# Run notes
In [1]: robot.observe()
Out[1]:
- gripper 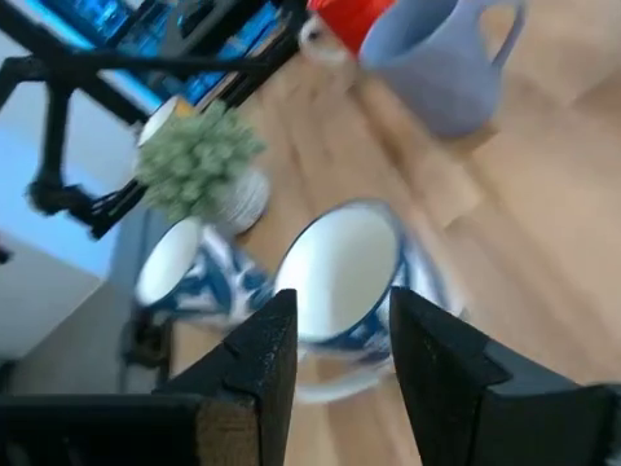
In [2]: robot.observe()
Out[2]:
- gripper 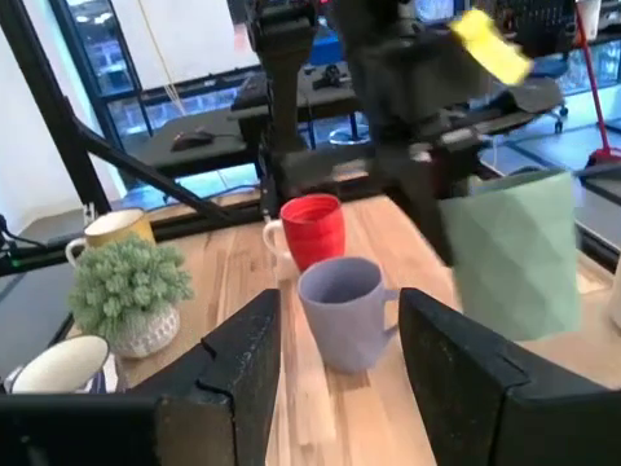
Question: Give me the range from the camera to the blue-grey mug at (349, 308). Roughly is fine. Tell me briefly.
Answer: Approximately 16 inches.

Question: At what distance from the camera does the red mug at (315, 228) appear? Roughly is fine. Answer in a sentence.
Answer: Its depth is about 22 inches.

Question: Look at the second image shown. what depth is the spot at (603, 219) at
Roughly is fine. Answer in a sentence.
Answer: That's 86 inches.

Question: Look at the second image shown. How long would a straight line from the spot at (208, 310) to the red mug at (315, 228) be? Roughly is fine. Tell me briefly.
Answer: roughly 8 inches

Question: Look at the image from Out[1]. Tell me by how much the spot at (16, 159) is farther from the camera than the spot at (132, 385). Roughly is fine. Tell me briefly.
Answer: 34 inches behind.

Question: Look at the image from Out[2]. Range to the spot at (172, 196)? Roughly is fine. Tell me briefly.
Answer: Roughly 32 inches from the viewpoint.

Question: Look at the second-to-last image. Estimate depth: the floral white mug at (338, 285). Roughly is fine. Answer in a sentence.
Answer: The floral white mug at (338, 285) sits about 9 inches away.

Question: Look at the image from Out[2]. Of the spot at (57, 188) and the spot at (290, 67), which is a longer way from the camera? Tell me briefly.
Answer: Probably the spot at (57, 188).

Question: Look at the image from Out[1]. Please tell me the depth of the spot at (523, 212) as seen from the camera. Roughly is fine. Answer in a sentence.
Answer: It's roughly 11 inches from the lens.

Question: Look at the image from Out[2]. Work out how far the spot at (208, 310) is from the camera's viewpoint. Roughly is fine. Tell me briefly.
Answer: Approximately 23 inches.

